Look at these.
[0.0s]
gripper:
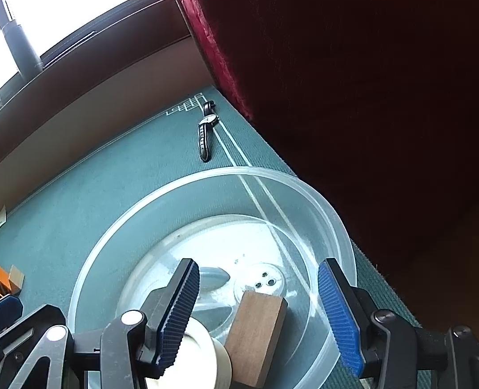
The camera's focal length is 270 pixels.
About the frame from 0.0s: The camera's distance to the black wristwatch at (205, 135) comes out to 36.8 cm.
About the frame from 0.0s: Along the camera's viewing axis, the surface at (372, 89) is 43.0 cm out.
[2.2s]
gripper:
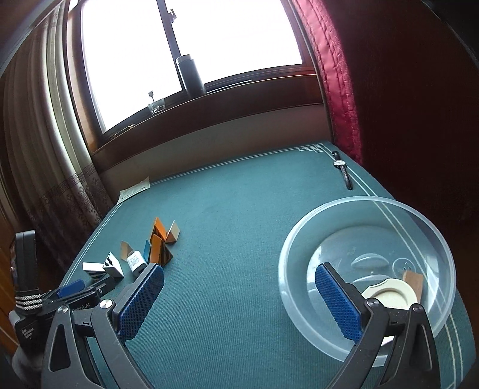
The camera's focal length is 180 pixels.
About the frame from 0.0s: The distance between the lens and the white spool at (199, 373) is 12.4 cm.
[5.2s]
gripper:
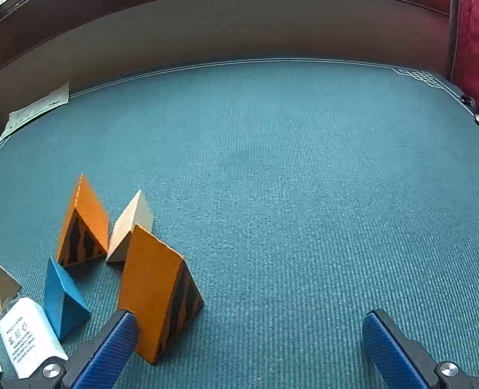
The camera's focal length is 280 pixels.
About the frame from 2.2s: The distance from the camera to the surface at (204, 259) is 27.0 cm.
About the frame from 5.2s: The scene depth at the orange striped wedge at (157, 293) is 10.2 cm.
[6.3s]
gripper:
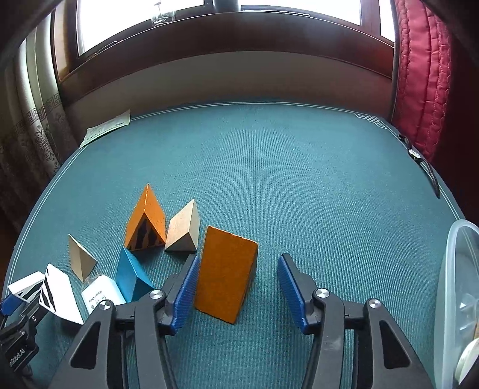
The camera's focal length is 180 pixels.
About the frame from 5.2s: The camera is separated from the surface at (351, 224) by 15.1 cm.
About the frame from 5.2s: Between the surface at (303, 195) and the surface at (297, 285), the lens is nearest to the surface at (297, 285).
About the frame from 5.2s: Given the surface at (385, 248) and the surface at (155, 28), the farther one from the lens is the surface at (155, 28).
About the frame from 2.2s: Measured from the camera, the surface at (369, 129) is 31.8 cm away.
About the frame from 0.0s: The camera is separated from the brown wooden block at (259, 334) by 14.7 cm.
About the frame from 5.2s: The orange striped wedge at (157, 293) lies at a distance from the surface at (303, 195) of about 10.8 cm.
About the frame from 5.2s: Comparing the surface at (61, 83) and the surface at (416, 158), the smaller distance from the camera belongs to the surface at (416, 158).
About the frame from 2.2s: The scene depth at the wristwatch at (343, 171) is 33.6 cm.
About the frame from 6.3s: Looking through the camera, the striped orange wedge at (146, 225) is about 11.6 cm away.
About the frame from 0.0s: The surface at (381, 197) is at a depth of 57.5 cm.
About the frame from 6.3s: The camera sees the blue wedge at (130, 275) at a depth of 10.0 cm.
